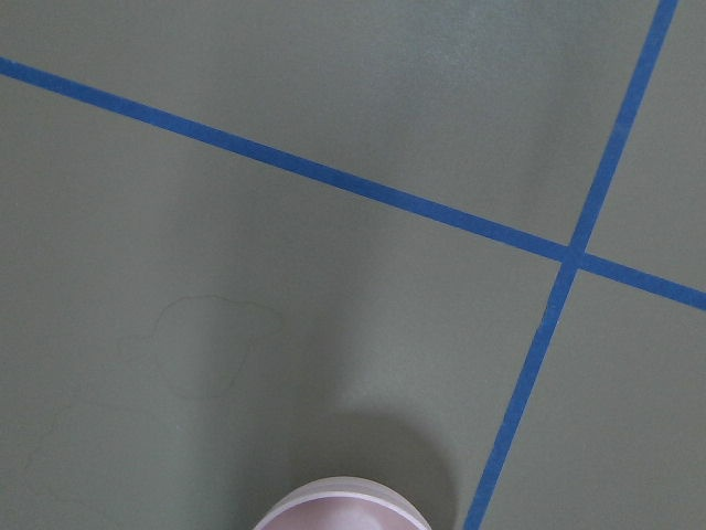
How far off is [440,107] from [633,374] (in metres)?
0.200

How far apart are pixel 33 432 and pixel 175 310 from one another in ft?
0.424

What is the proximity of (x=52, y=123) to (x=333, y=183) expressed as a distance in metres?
0.182

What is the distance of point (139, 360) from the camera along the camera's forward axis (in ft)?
1.074

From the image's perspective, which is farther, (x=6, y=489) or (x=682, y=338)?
(x=6, y=489)

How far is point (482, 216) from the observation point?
12.10 inches

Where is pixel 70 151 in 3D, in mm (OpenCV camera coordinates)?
(-178, -70, 320)

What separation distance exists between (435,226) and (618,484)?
7.73 inches

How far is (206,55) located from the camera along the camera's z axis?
12.18 inches

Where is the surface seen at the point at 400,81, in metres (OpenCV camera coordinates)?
(0.028, -0.109, 0.304)

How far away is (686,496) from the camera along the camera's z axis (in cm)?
31.3

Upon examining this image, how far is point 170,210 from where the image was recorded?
31.9 centimetres

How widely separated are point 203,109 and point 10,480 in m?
0.279

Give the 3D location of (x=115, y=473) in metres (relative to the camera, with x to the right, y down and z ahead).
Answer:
(-0.157, 0.138, 0.334)

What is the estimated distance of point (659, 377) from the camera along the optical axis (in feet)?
1.012

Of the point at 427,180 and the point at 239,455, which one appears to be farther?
the point at 239,455

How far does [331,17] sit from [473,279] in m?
0.179

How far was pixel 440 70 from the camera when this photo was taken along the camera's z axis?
0.302 meters

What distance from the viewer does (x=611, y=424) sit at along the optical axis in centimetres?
31.2

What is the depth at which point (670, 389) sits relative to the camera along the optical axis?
0.309 metres

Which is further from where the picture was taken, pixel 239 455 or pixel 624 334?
pixel 239 455
